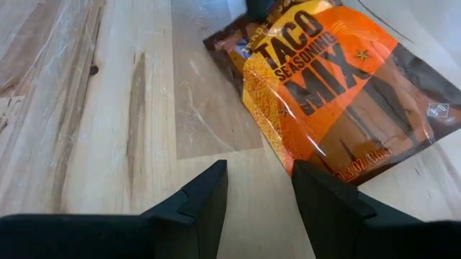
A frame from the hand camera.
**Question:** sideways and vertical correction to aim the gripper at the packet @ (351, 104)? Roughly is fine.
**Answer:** 4 cm right and 3 cm up

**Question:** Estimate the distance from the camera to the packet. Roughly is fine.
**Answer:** 10 cm

